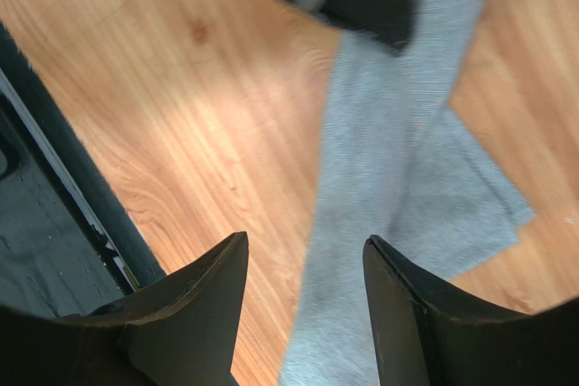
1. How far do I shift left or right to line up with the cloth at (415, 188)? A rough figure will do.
3 inches to the right
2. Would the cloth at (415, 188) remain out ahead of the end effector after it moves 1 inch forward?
Yes
